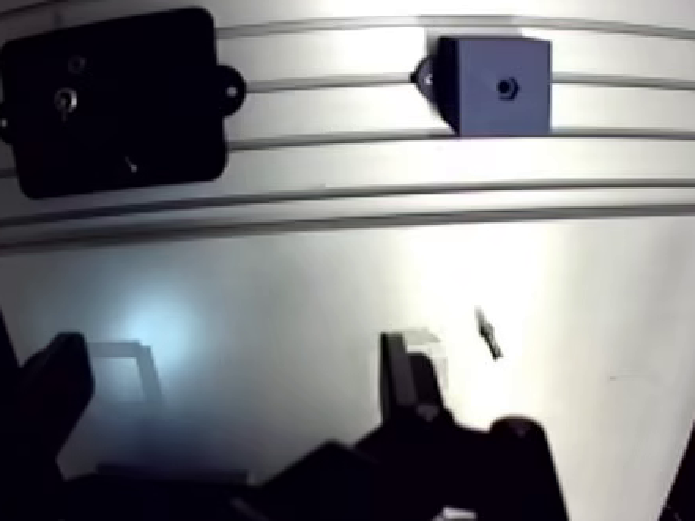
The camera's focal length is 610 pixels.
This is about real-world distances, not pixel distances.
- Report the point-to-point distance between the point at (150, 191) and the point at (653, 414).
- 60.9 centimetres.
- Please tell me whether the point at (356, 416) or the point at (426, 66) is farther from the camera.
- The point at (356, 416).
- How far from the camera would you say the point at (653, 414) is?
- 64.1 centimetres.
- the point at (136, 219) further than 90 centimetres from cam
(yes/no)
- No.
